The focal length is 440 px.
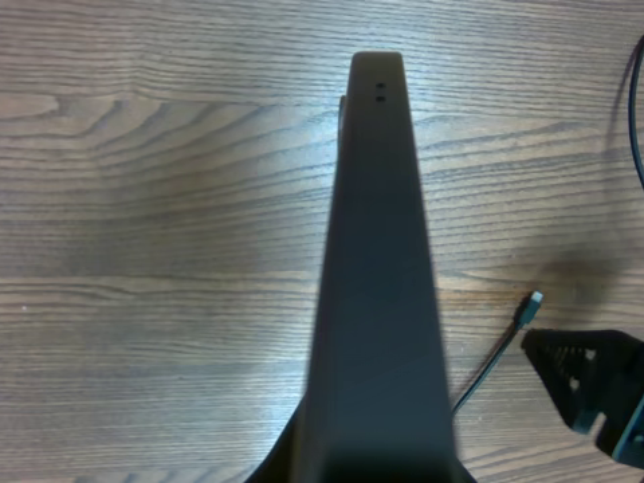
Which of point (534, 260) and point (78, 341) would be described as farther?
point (534, 260)

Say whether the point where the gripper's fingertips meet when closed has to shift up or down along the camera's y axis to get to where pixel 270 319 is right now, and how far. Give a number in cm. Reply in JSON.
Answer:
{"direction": "down", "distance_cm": 2.6}

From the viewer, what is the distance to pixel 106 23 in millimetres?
288

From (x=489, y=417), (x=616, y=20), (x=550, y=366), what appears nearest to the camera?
(x=550, y=366)

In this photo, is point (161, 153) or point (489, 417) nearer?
point (161, 153)

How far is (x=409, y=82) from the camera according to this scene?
0.312 meters

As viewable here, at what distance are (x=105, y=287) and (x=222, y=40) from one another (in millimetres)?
191

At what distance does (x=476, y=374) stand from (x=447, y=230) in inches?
5.13

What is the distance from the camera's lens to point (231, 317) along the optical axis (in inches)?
13.11

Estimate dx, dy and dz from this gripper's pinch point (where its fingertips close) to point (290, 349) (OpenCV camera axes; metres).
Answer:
(-0.028, 0.050, 0.247)

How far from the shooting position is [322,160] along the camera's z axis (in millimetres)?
317

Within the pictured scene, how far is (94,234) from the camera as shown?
0.312m

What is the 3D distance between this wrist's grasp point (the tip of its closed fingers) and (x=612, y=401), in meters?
0.224

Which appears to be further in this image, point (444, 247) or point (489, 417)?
point (489, 417)

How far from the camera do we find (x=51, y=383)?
33.0 cm

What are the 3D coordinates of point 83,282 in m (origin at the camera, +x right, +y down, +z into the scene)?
(-0.169, 0.029, 0.318)

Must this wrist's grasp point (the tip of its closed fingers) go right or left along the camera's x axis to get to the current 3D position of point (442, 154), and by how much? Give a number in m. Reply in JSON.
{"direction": "right", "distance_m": 0.087}

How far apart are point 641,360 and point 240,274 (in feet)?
0.854

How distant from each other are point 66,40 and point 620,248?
17.45 inches

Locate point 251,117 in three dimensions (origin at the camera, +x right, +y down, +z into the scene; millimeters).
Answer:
(-49, -86, 307)

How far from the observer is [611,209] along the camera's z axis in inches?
13.61

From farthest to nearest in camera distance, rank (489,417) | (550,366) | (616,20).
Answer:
(489,417) > (616,20) > (550,366)

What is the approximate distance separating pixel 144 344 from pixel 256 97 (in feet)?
0.651

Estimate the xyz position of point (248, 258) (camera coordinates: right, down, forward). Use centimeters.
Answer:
(-5.4, 1.2, 32.6)

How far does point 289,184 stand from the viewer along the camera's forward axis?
1.043 feet

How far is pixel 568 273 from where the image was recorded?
0.353 metres

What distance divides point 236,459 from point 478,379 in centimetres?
21.1
